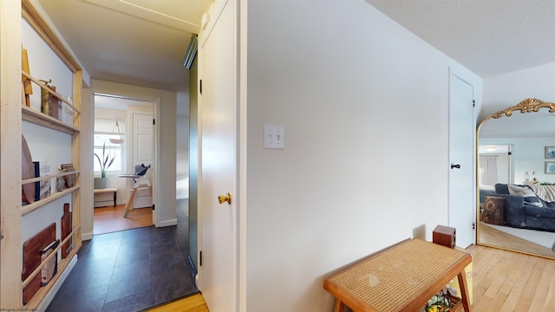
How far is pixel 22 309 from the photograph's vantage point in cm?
115

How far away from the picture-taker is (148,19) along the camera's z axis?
1.61 m

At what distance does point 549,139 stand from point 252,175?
3528 mm

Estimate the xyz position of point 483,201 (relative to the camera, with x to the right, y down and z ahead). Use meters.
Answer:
(2.71, 0.60, 2.70)

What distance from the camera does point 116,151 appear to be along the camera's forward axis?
494 cm

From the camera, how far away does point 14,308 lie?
1.06m

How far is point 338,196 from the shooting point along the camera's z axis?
123 cm

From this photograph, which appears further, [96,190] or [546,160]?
[96,190]

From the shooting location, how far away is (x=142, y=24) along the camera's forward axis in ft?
5.55

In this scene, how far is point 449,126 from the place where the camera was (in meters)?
2.14

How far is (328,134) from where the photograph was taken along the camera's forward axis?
1.18 meters

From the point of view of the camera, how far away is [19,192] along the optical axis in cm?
108

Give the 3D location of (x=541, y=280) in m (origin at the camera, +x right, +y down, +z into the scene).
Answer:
(2.42, 1.14, 1.88)

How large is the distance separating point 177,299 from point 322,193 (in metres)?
1.48

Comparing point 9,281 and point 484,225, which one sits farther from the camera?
point 484,225

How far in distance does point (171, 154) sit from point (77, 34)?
1899mm

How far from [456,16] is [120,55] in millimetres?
3087

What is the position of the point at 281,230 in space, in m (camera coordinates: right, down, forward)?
(0.02, 0.37, 1.01)

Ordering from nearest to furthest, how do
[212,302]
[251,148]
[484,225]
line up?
[251,148]
[212,302]
[484,225]

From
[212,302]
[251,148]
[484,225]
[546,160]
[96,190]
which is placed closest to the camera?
[251,148]

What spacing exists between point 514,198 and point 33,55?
4.96 metres

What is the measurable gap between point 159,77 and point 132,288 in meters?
2.49

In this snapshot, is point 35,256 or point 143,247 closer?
point 35,256
